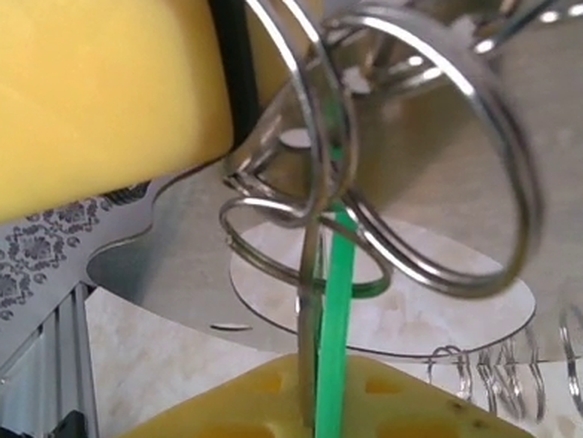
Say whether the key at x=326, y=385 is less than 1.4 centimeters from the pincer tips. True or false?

False

